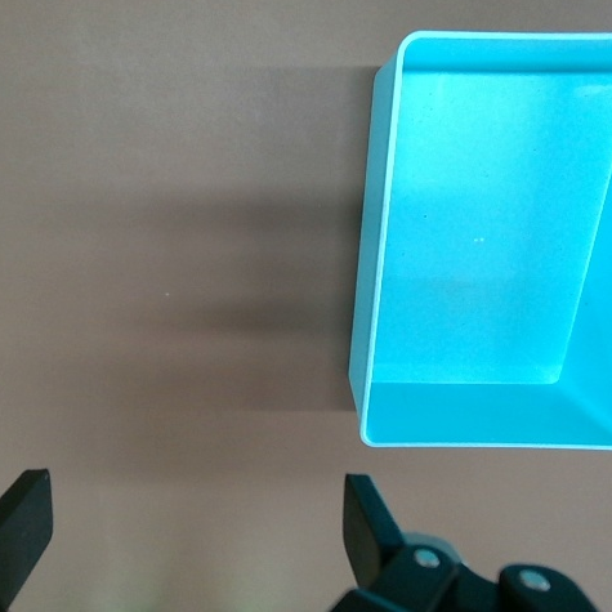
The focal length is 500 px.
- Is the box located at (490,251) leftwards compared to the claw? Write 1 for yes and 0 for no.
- 0
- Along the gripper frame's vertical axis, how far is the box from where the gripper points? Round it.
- up 7 cm
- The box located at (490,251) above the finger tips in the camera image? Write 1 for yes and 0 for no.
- 1
